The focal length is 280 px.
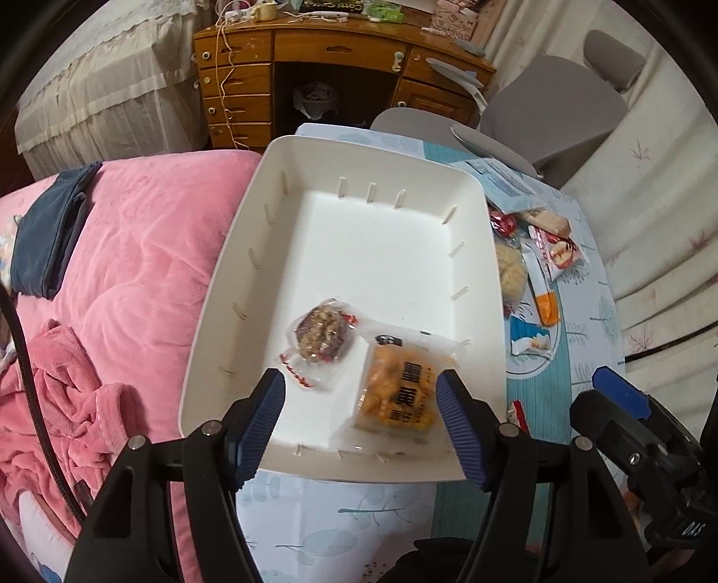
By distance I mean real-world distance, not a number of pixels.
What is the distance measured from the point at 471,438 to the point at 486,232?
243mm

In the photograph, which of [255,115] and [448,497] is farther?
[255,115]

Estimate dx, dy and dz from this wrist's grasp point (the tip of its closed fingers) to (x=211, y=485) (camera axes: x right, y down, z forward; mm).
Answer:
(-35, 9, -81)

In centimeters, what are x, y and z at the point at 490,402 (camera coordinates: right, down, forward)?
(11.5, 8.4, 20.9)

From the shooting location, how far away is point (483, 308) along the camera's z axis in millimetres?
252

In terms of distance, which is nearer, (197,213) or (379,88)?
(197,213)

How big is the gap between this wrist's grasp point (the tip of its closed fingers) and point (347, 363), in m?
0.145

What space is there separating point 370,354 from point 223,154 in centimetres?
56.7

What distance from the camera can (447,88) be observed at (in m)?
0.800

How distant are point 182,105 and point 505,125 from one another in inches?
50.65

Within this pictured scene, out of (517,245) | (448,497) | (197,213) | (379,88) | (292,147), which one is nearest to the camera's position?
(448,497)

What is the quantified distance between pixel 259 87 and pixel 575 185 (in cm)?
116.4

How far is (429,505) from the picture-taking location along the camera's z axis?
0.756 ft

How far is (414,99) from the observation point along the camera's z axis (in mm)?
878

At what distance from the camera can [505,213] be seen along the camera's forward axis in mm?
333

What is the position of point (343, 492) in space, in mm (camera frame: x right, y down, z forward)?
(-13, 184, 226)

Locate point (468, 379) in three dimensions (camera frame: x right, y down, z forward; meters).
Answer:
(0.110, 0.074, 0.252)

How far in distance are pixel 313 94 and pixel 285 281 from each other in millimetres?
1422

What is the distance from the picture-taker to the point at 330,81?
1.162 m

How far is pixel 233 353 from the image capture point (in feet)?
0.804

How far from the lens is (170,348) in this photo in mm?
365

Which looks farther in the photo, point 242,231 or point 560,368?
point 560,368

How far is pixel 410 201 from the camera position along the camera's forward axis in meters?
0.340

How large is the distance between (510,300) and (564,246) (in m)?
0.147

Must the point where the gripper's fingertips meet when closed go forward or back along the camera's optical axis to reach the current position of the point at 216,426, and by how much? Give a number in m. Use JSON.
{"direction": "back", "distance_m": 0.058}

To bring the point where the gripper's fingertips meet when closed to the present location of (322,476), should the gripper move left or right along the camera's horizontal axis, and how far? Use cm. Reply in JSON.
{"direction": "left", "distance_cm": 2.3}

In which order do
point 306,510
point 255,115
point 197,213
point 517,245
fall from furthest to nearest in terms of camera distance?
point 255,115, point 197,213, point 517,245, point 306,510
